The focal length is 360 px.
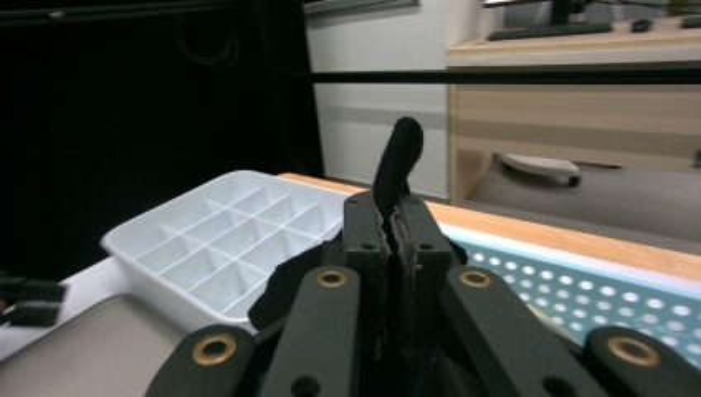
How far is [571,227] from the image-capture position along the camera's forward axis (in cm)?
146.9

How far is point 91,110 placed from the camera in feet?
3.70

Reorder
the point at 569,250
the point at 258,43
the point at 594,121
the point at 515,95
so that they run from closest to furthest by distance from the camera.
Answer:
the point at 569,250 → the point at 594,121 → the point at 515,95 → the point at 258,43

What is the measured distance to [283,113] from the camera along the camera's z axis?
1.66 metres

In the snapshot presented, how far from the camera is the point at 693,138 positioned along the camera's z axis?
1120mm

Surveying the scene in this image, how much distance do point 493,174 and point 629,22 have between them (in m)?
0.87

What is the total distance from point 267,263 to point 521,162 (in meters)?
1.74

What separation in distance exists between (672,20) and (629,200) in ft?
2.39

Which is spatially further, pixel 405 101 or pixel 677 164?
pixel 405 101

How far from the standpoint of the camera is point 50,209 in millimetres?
1084

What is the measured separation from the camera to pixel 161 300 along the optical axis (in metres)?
0.40

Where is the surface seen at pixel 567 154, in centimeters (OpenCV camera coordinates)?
(82.9, -16.7, 135.6)

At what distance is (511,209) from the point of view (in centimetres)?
165.1

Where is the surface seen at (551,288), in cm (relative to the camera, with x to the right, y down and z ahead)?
(18.0, 8.0, 31.8)

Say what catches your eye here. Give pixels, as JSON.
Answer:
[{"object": "sock", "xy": [399, 157]}]

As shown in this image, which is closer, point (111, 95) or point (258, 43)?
point (111, 95)

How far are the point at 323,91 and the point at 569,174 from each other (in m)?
1.27

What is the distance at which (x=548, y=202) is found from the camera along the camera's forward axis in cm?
166.0
